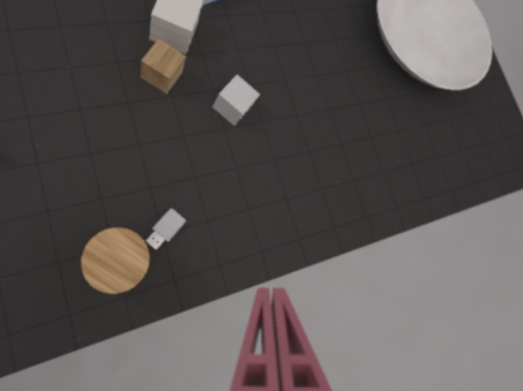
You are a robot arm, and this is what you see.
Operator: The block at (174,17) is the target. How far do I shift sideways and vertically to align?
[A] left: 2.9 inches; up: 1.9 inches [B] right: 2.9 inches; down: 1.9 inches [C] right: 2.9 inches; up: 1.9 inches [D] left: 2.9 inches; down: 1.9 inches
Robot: A
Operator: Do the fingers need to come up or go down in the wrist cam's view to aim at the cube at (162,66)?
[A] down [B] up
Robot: B
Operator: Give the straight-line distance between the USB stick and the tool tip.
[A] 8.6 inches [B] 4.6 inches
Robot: A
